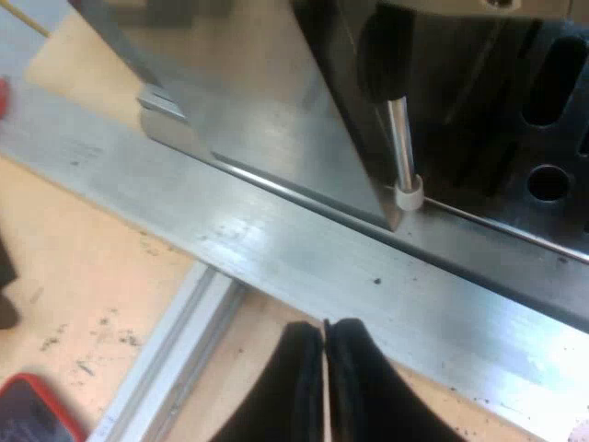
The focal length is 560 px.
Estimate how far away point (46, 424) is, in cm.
32.8
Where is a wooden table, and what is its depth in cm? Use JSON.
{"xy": [83, 276], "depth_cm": 37.0}
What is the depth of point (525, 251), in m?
0.264
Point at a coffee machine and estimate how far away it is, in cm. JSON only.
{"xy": [267, 110], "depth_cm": 23.2}
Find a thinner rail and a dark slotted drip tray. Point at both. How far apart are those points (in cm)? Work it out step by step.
Thinner rail: pixel (175, 350), depth ≈ 31.6 cm
Dark slotted drip tray: pixel (552, 101), depth ≈ 28.4 cm
Gap in the image plane ≈ 23.8 cm
Depth gap = 31.6 - 28.4 = 3.2 cm
Total distance = sqrt(gap in the image plane^2 + depth gap^2) = sqrt(23.8^2 + 3.2^2) = 24.0 cm
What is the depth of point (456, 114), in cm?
29.2
